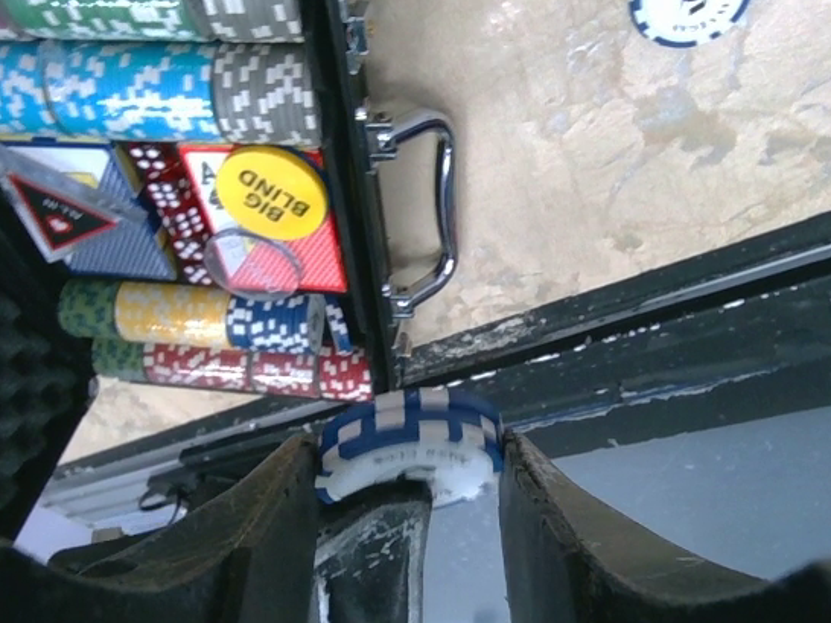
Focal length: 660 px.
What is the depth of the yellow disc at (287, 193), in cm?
30.6
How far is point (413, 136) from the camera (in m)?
0.275
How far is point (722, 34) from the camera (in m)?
0.244
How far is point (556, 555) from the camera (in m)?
0.091
